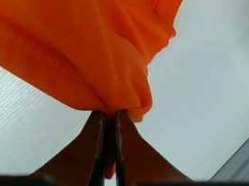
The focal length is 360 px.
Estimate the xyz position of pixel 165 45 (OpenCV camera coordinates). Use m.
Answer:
(0.043, -0.050, 0.377)

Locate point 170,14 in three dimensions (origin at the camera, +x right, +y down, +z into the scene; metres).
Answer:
(0.047, -0.082, 0.370)

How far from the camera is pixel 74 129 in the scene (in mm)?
373

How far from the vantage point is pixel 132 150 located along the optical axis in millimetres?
94

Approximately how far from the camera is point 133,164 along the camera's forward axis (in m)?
0.085

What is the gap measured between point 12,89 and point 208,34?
0.726ft

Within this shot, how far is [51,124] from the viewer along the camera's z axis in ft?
1.187

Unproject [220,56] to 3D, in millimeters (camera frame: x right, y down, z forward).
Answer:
(111, -43, 418)

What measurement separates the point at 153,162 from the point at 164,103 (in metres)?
0.321

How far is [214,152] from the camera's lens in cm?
45.3

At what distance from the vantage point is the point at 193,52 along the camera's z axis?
403 mm

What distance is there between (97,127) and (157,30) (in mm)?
262

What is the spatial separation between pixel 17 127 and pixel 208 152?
0.233 metres

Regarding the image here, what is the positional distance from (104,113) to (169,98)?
0.927 feet

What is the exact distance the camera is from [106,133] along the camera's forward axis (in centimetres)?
10.9

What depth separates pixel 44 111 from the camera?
1.166 feet

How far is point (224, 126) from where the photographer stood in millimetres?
448
